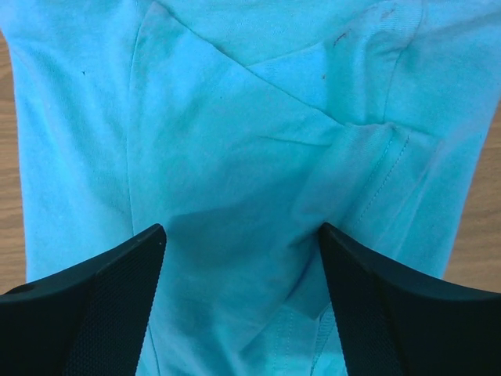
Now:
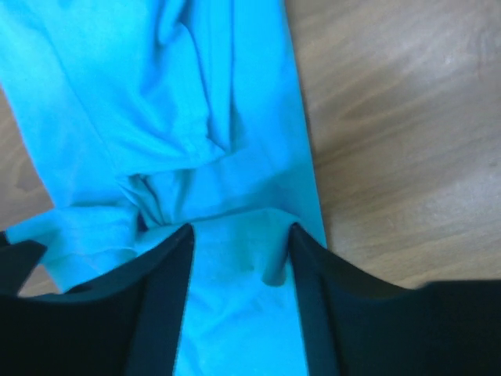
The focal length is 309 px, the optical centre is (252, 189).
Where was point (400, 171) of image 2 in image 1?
out of view
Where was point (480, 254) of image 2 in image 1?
out of view
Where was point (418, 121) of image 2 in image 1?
out of view
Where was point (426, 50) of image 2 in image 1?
out of view
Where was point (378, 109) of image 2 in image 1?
out of view
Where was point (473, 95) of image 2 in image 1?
out of view
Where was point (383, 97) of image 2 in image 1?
out of view
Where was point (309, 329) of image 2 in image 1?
on the gripper
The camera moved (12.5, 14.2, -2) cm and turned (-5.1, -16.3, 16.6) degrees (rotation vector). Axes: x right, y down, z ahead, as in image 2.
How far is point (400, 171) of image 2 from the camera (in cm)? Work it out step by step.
Match in image 1: out of view, so can't triangulate
Depth by eye ≈ 15.7 cm
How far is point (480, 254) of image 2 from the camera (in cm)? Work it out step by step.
Match in image 1: out of view, so can't triangulate
Depth by eye ≈ 15.5 cm
